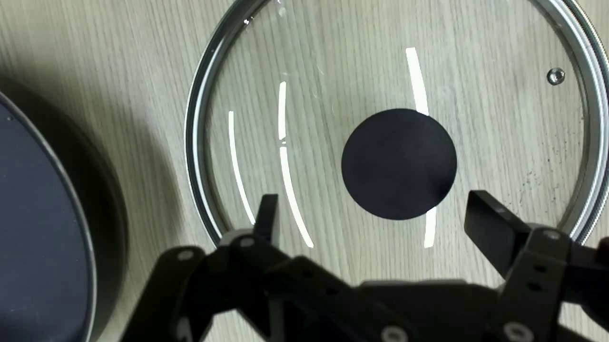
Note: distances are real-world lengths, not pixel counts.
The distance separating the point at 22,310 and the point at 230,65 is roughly 26.6 centimeters.
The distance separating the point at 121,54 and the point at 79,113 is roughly 5.4 centimeters.
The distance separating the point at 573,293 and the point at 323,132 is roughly 16.1 centimeters.
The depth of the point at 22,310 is 28.8 centimeters.
